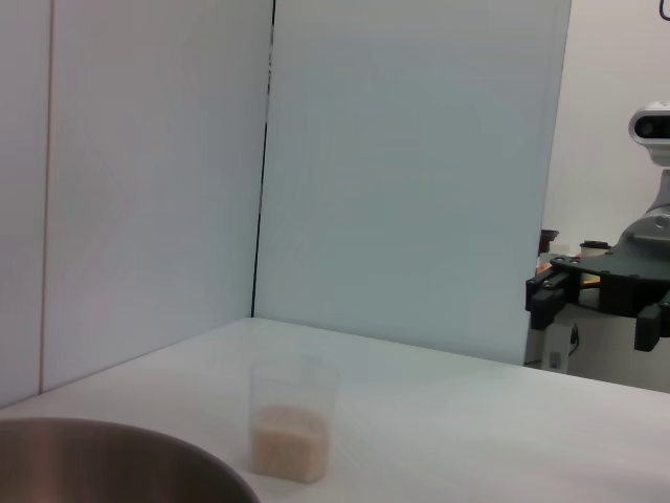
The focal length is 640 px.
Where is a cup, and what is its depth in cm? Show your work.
Pixel: (294, 390)
Edge pixels: (250, 411), (331, 423)
Span in the image = √((331 − 250)² + (423 − 411)²) = 82 px
Real span ≈ 6.2 cm
Distance from the camera = focal length × real span ÷ span in the image = 640 × 6.2 ÷ 82 = 48.4 cm
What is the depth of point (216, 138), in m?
0.817
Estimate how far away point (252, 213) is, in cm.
93.4
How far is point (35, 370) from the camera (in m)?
0.591
